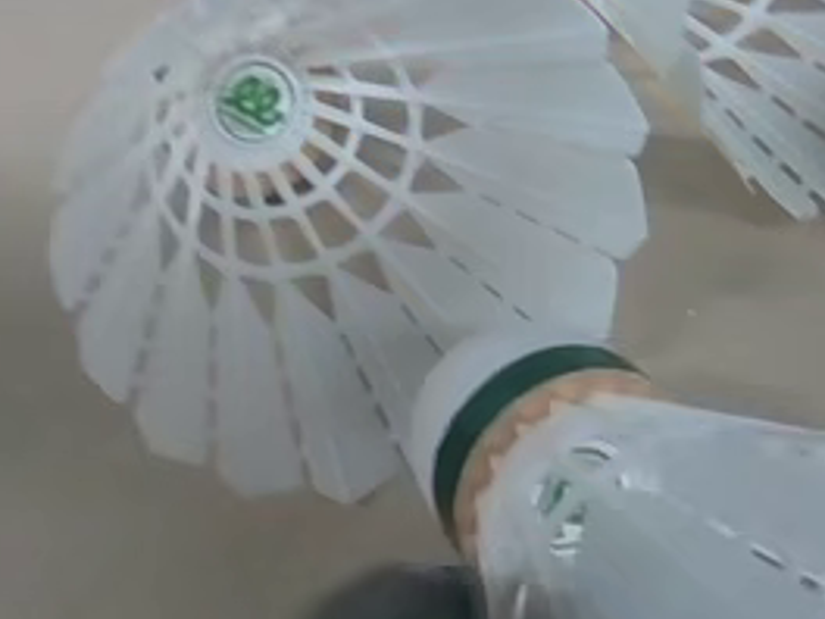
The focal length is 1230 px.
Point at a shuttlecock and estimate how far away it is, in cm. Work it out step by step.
Location: (354, 157)
Endpoints: (88, 367), (593, 19)
Size in the image = √((593 - 88)² + (367 - 19)²) = 613 px
Physical size ≈ 7.2 cm
Distance from the camera = focal length · physical size / size in the image = 1230 · 7.2 / 613 = 14.4 cm
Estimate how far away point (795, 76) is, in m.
0.168
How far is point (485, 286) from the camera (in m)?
0.146
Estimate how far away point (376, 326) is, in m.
0.146
